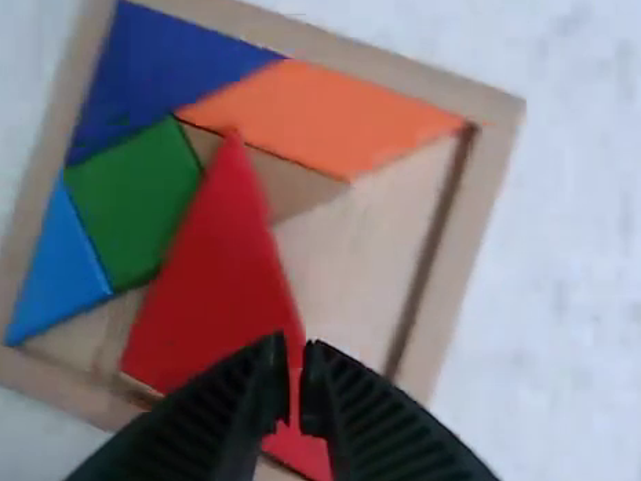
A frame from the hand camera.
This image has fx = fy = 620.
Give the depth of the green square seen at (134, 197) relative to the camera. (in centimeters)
16.3 cm

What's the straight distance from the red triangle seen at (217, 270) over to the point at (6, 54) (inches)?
3.4 in

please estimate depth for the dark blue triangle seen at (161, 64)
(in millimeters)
163 mm

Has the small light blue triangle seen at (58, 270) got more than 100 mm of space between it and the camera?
Yep

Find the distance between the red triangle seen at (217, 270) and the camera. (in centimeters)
16.0 cm

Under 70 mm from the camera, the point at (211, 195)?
Nope

